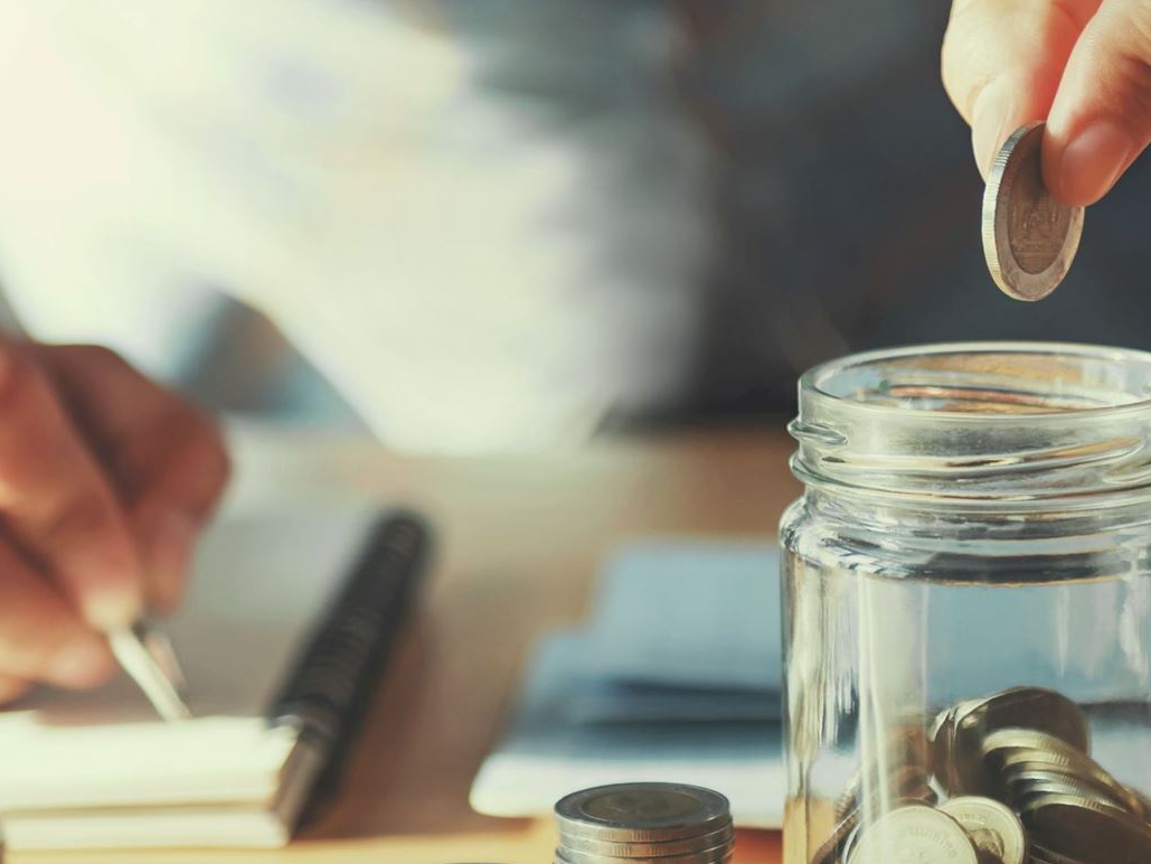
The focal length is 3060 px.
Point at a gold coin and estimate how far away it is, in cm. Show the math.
Location: (1027, 221)
Edges: (1017, 128), (1034, 299)
Apparent size = √((1034 − 1017)² + (299 − 128)²) = 172 px
Real size ≈ 2.5 cm
Distance from the camera = focal length × real size ÷ apparent size = 3060 × 2.5 ÷ 172 = 44.5 cm
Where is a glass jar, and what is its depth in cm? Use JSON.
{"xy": [1010, 715], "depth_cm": 43.0}
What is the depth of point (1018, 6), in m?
0.49
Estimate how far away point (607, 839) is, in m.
0.43
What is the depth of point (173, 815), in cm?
53.3
